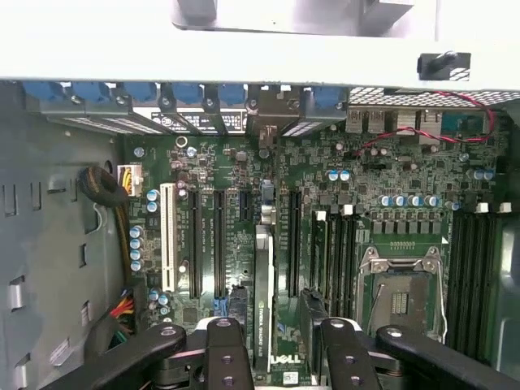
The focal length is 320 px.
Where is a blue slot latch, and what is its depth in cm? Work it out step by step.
Position in the image: (187, 93)
Edges: (174, 93), (201, 93)
Span in the image = 201 - 174 = 27 px
Real span ~ 1.2 cm
Distance from the camera = focal length * real span / span in the image = 320 * 1.2 / 27 = 14.2 cm
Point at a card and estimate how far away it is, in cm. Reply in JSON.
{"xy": [262, 301], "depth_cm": 20.2}
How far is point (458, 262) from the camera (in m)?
0.279
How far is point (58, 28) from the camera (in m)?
0.104
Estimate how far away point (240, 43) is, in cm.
10.8
